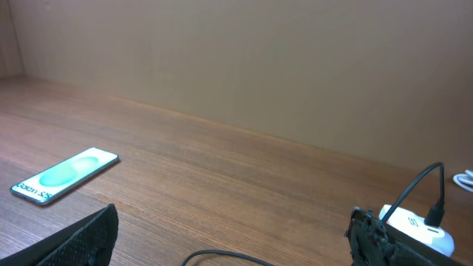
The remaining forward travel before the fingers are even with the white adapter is 163 mm.
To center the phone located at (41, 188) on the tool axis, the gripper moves 283 mm left and 148 mm down.
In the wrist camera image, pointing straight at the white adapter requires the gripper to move down.
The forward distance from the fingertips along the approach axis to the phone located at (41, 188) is 208 mm.
